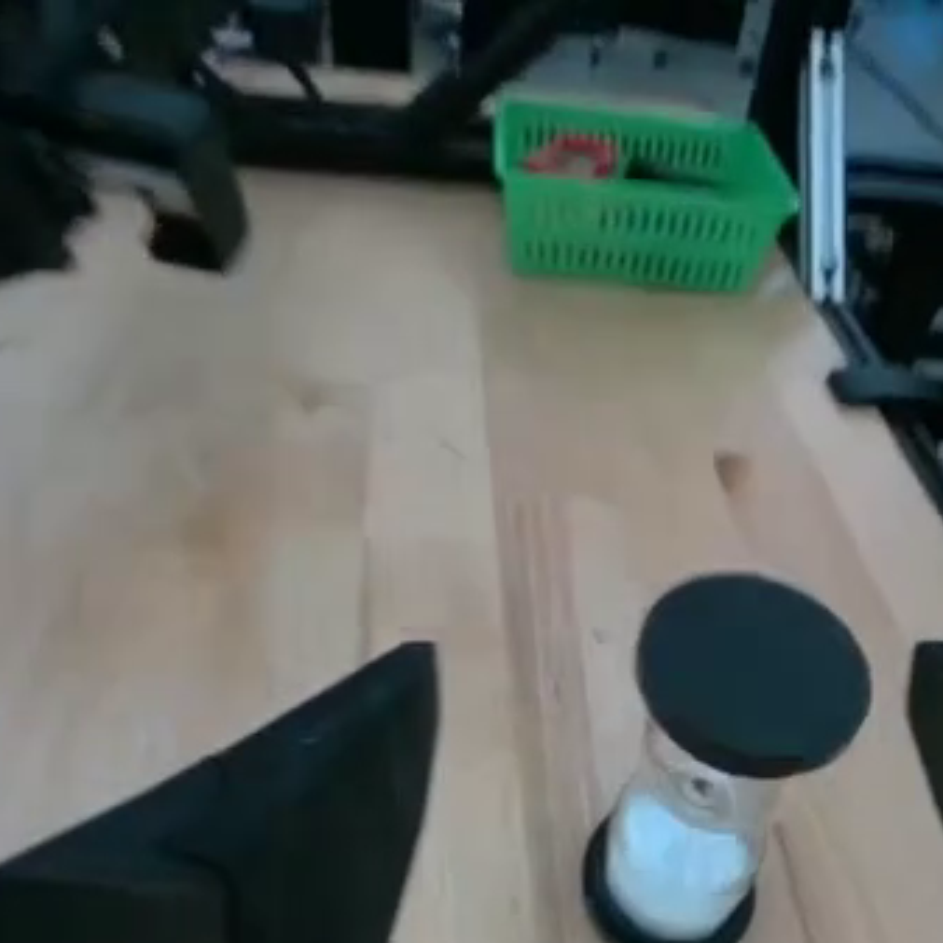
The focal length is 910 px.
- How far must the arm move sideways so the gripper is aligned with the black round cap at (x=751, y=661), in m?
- right by 0.02 metres
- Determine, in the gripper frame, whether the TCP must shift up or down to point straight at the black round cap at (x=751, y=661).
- down
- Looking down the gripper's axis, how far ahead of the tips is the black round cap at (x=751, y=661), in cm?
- 6 centimetres
